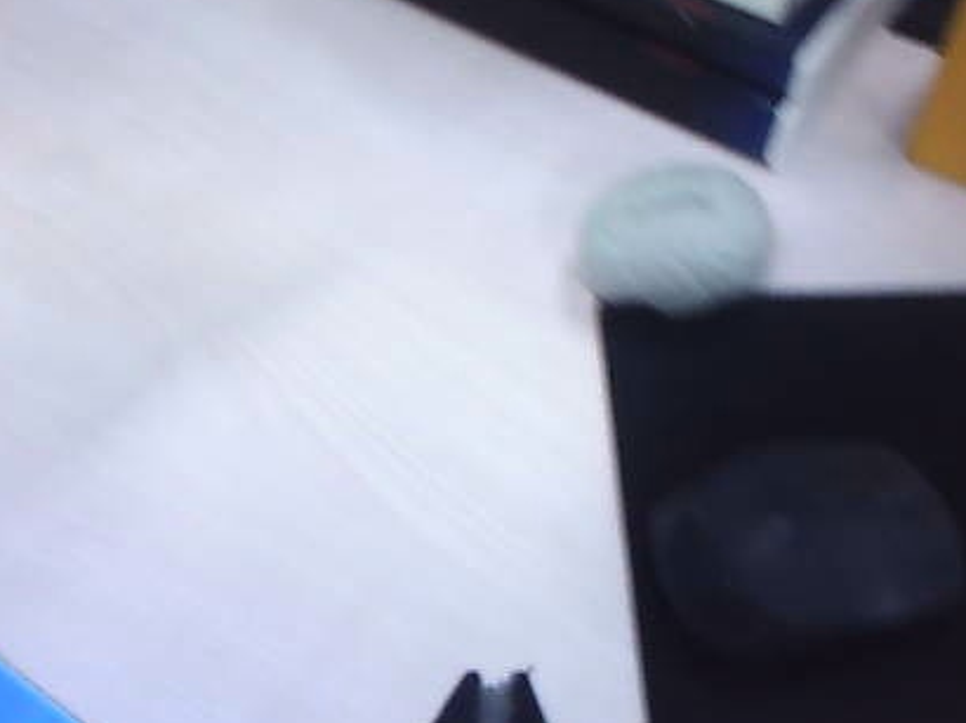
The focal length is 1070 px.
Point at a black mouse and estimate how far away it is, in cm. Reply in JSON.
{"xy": [802, 547], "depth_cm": 31.9}
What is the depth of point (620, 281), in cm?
38.9
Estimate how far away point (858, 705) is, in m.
0.322
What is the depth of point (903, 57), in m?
0.538
